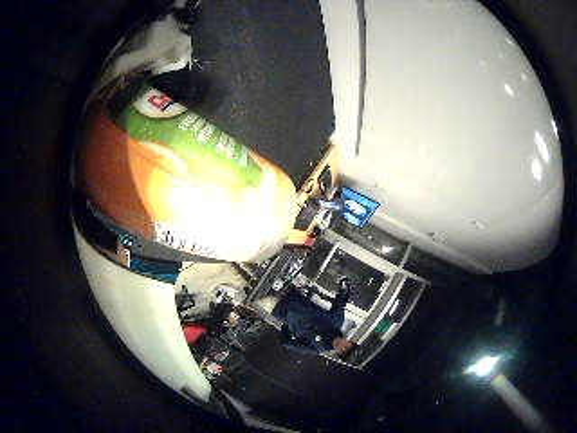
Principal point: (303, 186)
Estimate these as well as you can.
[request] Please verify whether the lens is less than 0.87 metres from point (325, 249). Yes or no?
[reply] No.
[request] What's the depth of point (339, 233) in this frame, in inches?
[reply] It's 84.4 inches away.
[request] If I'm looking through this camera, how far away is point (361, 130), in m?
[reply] It's roughly 0.768 metres from the lens.
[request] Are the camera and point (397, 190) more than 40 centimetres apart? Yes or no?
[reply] Yes.
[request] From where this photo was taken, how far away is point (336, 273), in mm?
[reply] Its depth is about 2078 millimetres.
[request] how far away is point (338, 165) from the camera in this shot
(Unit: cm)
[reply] The camera is 118.9 centimetres from point (338, 165).
